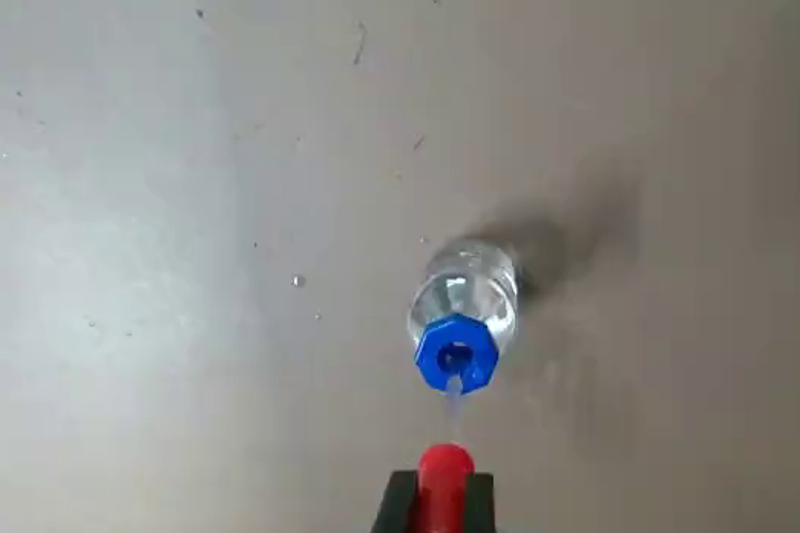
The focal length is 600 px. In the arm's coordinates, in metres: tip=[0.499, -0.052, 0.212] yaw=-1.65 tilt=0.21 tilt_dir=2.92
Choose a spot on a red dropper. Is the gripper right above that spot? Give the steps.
Red dropper: pixel (440, 506)
Where the gripper would land: (444, 501)
Offset right in the picture ≈ 0.000 m
Offset up in the picture ≈ 0.009 m
Picture right, in the arm's axes = (cos(yaw), sin(yaw)) = (cos(-1.65), sin(-1.65)) = (-0.079, -0.997)
Picture up, in the arm's axes = (-sin(yaw), cos(yaw)) = (0.997, -0.079)
Move = offset right × picture right + offset up × picture up = 0.000 × (-0.079, -0.997) + 0.009 × (0.997, -0.079) = (0.009, -0.001) m
Goal = tip + move = (0.499, -0.052) + (0.009, -0.001) = (0.508, -0.053) m
Distance to move = √(0.009² + (-0.001)²) = 0.009 m
Lined up (within 0.02 m)? 0.009 < 0.02, so yes
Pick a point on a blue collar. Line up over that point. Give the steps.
Blue collar: pixel (454, 356)
Where the gripper would land: (444, 501)
Offset right in the picture ≈ -0.005 m
Offset up in the picture ≈ -0.009 m (as if seen from straight overhead; perspective puts the point's pixel above the landing spot)
Picture right, in the arm's axes = (cos(yaw), sin(yaw)) = (cos(-1.65), sin(-1.65)) = (-0.079, -0.997)
Picture up, in the arm's axes = (-sin(yaw), cos(yaw)) = (0.997, -0.079)
Move = offset right × picture right + offset up × picture up = -0.005 × (-0.079, -0.997) + (-0.009) × (0.997, -0.079) = (-0.009, 0.006) m
Goal = tip + move = (0.499, -0.052) + (-0.009, 0.006) = (0.490, -0.046) m
Distance to move = √((-0.009)² + 0.006²) = 0.011 m
Lined up before the move (within 0.02 m)? 0.011 < 0.02, so yes
